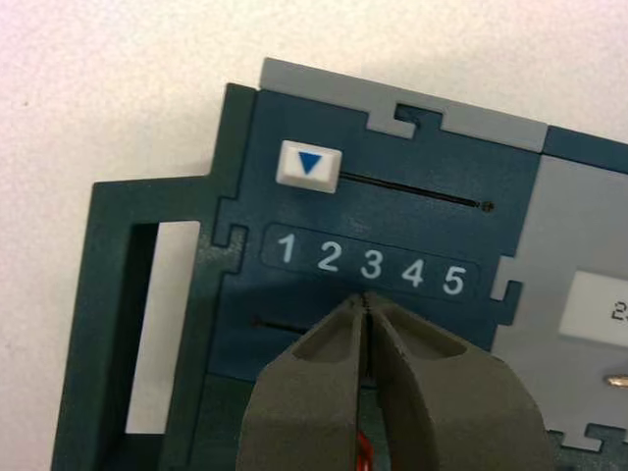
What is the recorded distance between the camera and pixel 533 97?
227mm

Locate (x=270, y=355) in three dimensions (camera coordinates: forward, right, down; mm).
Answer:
(150, -15, 42)

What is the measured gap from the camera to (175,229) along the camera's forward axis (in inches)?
9.24

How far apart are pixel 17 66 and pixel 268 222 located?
0.18m

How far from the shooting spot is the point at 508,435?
68 millimetres

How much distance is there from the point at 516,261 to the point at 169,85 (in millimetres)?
188

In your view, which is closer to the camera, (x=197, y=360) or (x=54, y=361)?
(x=197, y=360)

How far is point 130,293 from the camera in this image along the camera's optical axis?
15.4cm

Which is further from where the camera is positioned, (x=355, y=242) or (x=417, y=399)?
(x=355, y=242)

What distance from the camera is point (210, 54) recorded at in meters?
0.22

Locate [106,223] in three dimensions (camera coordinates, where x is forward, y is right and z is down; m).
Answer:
(0.145, -0.069, -0.004)

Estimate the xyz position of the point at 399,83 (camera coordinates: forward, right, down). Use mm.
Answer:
(226, 46, -81)

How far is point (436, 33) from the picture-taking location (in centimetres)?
22.3

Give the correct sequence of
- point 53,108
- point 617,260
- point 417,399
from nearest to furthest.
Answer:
point 417,399, point 617,260, point 53,108

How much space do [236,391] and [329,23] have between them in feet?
0.60

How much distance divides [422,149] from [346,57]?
10.5cm

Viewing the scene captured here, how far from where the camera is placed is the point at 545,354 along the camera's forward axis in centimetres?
15.3

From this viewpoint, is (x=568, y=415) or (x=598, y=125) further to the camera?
(x=598, y=125)

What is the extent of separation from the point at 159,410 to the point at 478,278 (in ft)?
0.64

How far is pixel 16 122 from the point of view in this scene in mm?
227

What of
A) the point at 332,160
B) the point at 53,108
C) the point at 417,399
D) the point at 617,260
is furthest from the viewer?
the point at 53,108

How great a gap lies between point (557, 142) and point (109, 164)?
0.692ft

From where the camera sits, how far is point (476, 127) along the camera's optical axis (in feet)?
0.47
